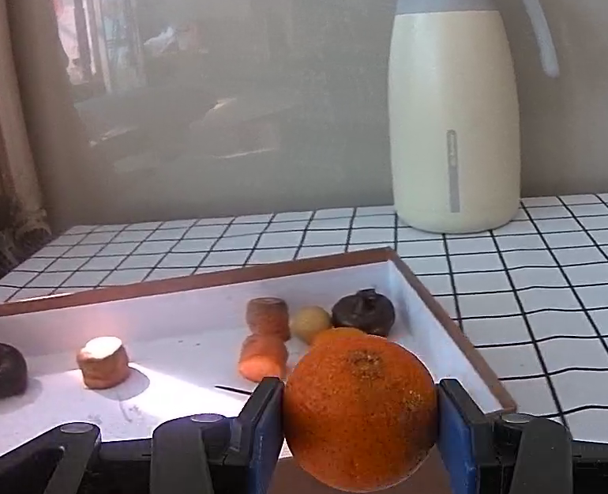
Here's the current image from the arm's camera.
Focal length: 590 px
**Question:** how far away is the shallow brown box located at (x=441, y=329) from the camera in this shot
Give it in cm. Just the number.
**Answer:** 32

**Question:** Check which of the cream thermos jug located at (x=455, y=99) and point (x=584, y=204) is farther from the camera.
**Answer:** point (x=584, y=204)

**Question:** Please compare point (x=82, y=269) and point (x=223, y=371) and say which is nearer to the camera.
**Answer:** point (x=223, y=371)

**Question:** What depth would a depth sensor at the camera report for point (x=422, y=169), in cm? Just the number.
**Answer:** 54

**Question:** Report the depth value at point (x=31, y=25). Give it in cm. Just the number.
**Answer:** 69

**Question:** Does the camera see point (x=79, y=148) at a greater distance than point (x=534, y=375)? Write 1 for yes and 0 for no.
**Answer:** 1

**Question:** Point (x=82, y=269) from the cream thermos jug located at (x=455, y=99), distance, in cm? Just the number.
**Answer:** 40

